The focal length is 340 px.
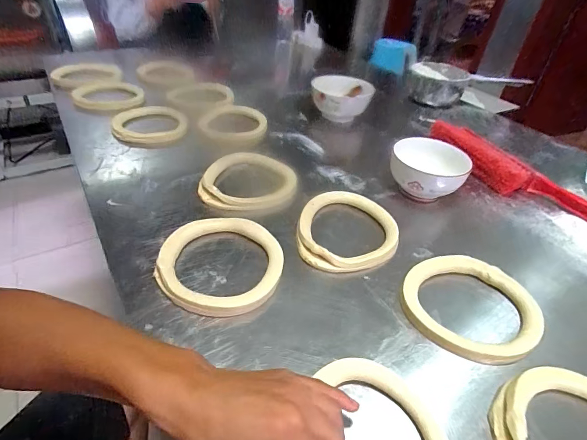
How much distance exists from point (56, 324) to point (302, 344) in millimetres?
240

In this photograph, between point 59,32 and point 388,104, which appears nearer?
point 388,104

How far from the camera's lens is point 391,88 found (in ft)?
3.606

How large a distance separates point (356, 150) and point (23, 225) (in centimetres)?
187.0

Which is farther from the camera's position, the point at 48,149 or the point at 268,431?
the point at 48,149

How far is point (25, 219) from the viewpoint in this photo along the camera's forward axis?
6.068ft

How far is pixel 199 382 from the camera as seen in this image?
0.263m

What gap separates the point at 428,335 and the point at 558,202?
1.448ft

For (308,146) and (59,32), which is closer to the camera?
(308,146)

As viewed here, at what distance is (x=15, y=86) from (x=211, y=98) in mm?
1680

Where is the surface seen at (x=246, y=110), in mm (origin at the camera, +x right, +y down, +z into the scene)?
(-117, -272, 854)

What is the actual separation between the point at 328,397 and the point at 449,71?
1.094 metres

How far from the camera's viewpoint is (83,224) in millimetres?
1854

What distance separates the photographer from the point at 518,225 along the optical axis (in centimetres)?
59.4

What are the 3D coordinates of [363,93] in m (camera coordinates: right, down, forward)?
(0.162, -0.291, 0.789)

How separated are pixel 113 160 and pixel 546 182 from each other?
826mm

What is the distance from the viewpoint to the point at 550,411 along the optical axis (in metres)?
0.347

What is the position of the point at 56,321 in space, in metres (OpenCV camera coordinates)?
(-0.210, 0.091, 0.305)

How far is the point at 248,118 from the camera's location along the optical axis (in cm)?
83.7

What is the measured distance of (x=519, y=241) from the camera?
56.2 cm

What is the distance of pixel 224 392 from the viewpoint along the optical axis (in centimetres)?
25.4

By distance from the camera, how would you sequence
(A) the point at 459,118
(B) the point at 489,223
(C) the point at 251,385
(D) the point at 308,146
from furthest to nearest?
1. (A) the point at 459,118
2. (D) the point at 308,146
3. (B) the point at 489,223
4. (C) the point at 251,385

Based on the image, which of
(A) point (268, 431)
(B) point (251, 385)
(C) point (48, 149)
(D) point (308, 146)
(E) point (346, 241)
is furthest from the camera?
(C) point (48, 149)
